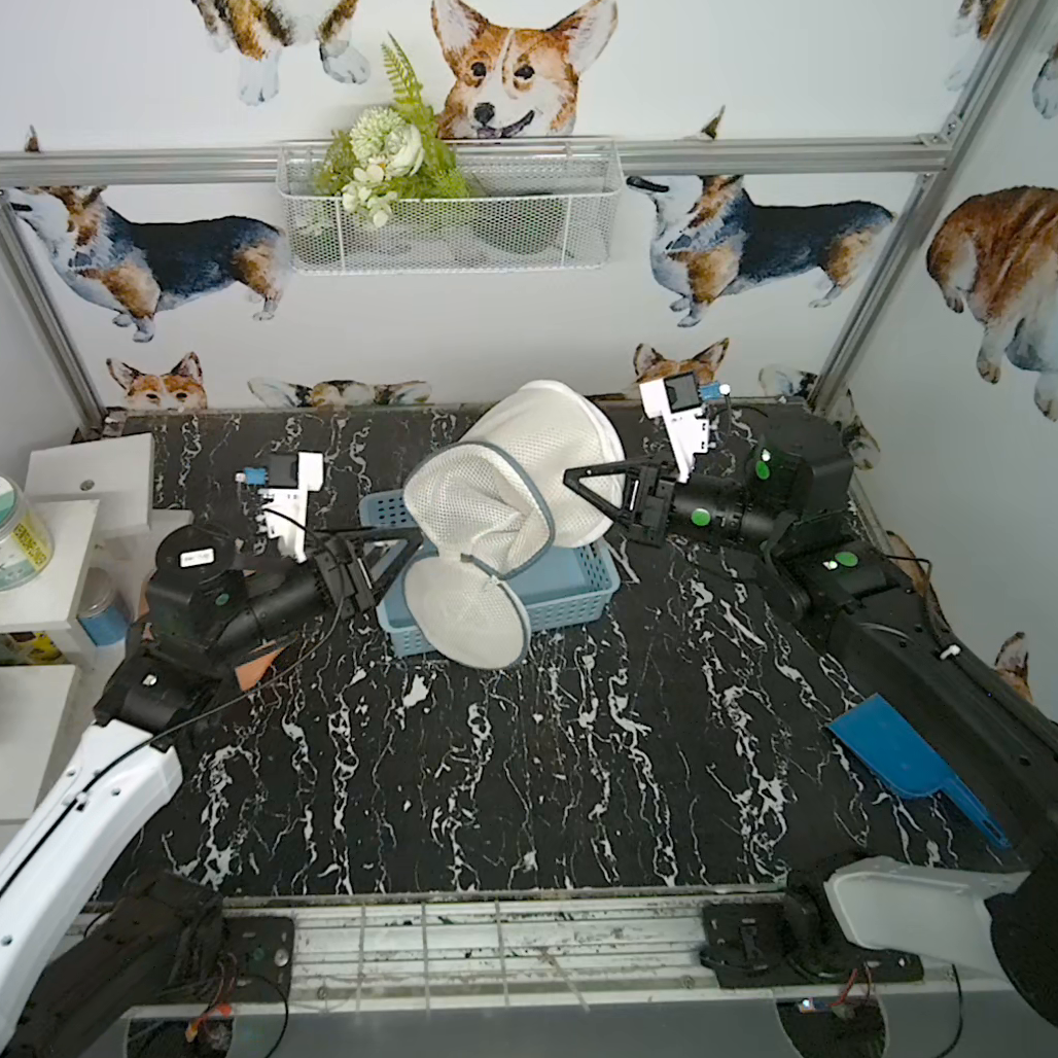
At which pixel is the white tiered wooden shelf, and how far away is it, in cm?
(41, 653), 92.7 cm
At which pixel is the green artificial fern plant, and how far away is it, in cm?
(393, 153), 78.9 cm
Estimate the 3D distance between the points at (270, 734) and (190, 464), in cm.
45.8
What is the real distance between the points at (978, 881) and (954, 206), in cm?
81.7
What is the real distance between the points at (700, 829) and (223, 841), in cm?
51.3
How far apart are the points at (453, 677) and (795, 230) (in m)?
0.764
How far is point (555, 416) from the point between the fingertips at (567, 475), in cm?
5.9
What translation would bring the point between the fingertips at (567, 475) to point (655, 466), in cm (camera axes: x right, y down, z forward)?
6.5, -0.8, -5.5
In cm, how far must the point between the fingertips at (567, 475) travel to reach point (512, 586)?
13.5
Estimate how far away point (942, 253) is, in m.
1.001
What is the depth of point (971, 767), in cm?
47.9
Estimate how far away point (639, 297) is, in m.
1.129
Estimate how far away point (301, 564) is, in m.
0.630
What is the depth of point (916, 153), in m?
0.949
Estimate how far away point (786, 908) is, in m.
0.690
